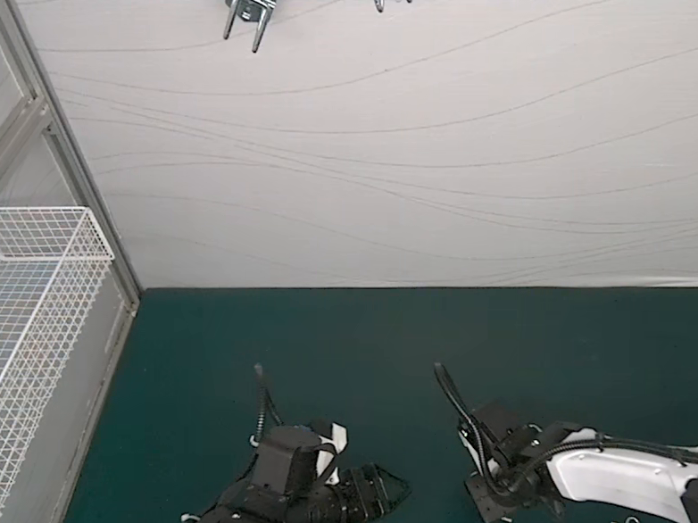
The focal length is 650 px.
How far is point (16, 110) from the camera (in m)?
0.921
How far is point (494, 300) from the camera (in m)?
1.252
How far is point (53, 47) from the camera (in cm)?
91.3
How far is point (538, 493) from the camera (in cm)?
70.3
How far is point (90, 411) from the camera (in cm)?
111.9
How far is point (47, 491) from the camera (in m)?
0.989
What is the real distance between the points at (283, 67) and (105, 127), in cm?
30.3
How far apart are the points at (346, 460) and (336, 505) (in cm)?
8.6
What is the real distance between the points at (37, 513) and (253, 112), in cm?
67.6
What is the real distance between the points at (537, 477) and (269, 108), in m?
0.674
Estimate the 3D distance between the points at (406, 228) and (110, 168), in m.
0.494
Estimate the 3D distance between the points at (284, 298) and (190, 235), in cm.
20.3
